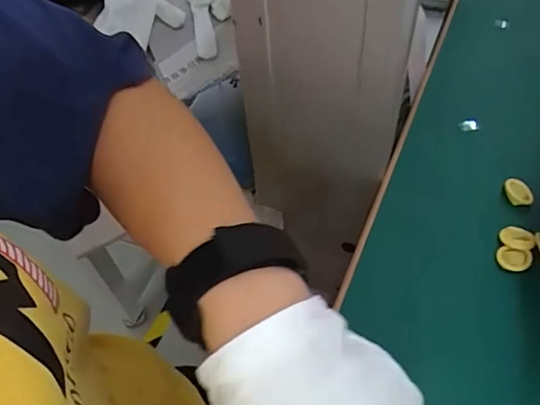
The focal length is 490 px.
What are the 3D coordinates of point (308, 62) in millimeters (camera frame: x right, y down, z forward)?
(27, -96, 335)

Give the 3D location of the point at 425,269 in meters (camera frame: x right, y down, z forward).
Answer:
(0.100, 0.043, 0.314)

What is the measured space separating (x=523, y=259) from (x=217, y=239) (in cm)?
19.5

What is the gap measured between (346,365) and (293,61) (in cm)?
22.0

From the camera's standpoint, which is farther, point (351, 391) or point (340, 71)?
point (340, 71)

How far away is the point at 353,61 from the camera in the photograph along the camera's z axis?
317 millimetres

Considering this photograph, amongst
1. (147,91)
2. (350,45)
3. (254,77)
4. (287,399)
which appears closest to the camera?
(287,399)

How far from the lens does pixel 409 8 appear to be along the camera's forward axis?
0.891 feet

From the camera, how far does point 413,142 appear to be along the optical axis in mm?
399

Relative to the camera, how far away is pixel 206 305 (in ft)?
0.663

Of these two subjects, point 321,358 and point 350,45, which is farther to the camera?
point 350,45

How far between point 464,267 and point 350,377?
152mm

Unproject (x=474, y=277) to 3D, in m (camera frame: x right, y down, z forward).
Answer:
(0.126, 0.046, 0.303)

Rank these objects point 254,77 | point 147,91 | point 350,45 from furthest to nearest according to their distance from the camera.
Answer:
point 254,77 → point 350,45 → point 147,91

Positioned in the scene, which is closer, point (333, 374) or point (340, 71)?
point (333, 374)

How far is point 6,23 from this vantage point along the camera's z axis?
22.2 cm

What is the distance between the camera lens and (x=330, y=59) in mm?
326

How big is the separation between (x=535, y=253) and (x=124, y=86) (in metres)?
0.262

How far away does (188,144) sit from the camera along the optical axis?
261 millimetres

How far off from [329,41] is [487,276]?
0.584 ft

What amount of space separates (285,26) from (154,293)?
0.906 metres

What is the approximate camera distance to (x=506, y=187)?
1.071ft

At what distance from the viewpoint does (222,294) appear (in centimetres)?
20.1
